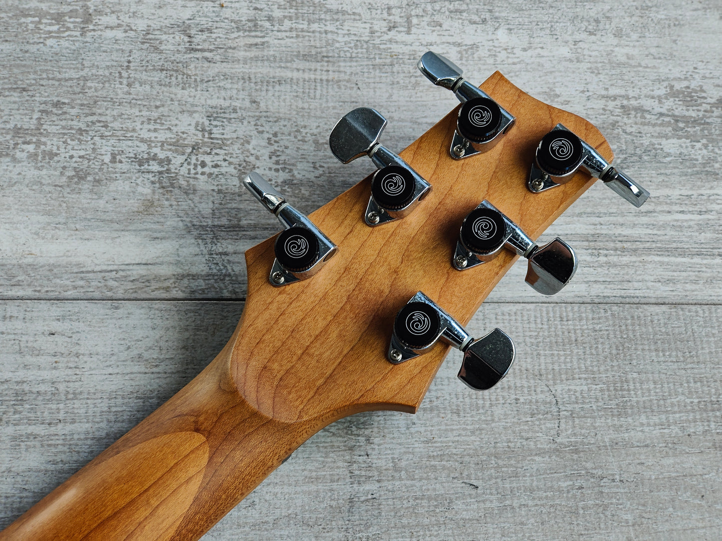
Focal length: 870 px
the spot at x=284, y=12 camera range = 17 inches
greater camera distance (the tuning machine near x=572, y=158, the spot at x=160, y=165) = the spot at x=160, y=165
the chrome tuning peg near x=446, y=329 observed depth = 13 inches
the chrome tuning peg near x=446, y=329 to the tuning machine near x=572, y=158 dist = 3 inches
depth reading for the guitar headstock = 13 inches
the spot at x=122, y=343 → the guitar headstock near x=388, y=270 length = 5 inches
the spot at x=122, y=343 z-depth = 15 inches
